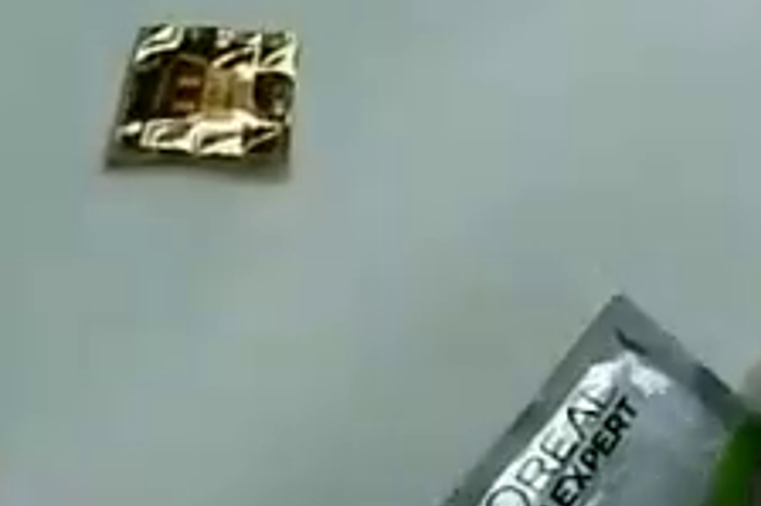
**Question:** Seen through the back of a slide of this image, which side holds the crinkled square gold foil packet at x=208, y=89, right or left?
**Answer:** right

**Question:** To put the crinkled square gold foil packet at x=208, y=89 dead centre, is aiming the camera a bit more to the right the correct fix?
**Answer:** no

